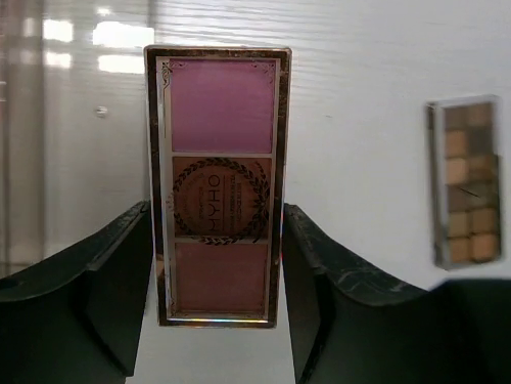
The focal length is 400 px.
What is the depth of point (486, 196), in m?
0.308
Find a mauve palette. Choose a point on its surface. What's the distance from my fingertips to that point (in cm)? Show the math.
Where the fingertips would meet: pixel (218, 212), depth ~ 14.9 cm
Mauve palette: pixel (218, 100), depth ~ 13.2 cm
Forward = object depth - fingertip depth = 13.2 - 14.9 = -1.7 cm
Right of the fingertips ~ 0.1 cm
Down from the fingertips ~ -3.8 cm
Straight-line distance = sqrt(forward**2 + right**2 + down**2) = sqrt((-1.7)**2 + 0.1**2 + (-3.8)**2) = 4.2 cm
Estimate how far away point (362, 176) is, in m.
0.300
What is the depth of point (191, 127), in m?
0.135
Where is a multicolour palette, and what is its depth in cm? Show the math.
Pixel: (461, 124)
Opposite edges: (461, 99), (469, 264)
Span in the image = sqrt((469 - 461)**2 + (264 - 99)**2) = 165 px
Actual span ~ 12.9 cm
Distance = focal length * actual span / span in the image = 400 * 12.9 / 165 = 31.3 cm
